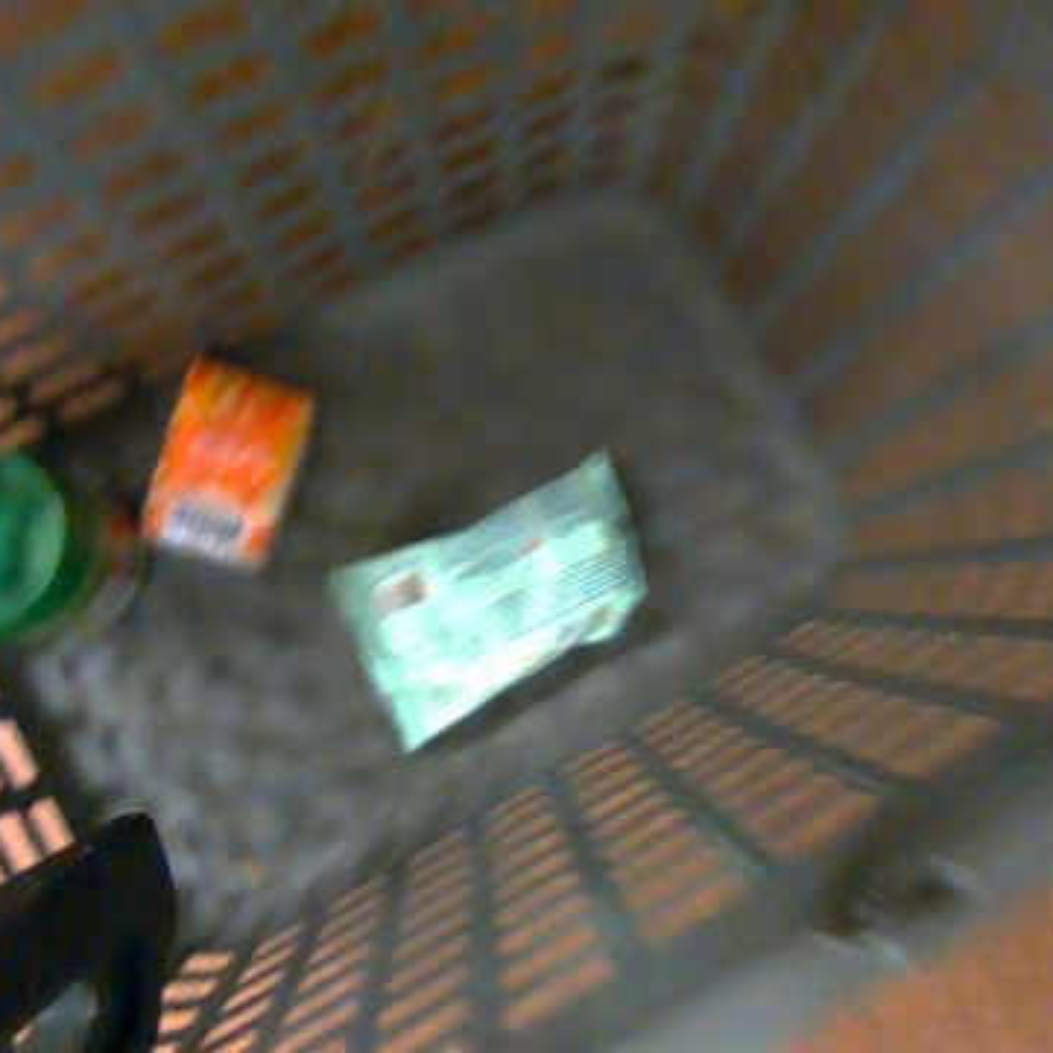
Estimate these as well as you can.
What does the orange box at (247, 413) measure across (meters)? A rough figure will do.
0.05 meters
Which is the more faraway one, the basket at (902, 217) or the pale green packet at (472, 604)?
the pale green packet
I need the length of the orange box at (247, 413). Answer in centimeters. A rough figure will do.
8 centimeters
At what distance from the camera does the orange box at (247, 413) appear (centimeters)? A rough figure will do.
40 centimeters
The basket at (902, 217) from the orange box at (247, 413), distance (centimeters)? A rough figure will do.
27 centimeters
